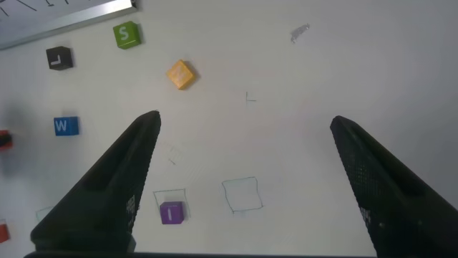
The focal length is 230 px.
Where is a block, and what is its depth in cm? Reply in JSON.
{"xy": [59, 60], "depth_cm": 34.5}
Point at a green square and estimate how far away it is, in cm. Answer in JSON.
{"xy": [126, 31], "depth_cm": 32.2}
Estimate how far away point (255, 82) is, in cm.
31.6
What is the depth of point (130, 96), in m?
0.35
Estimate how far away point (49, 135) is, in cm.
38.1
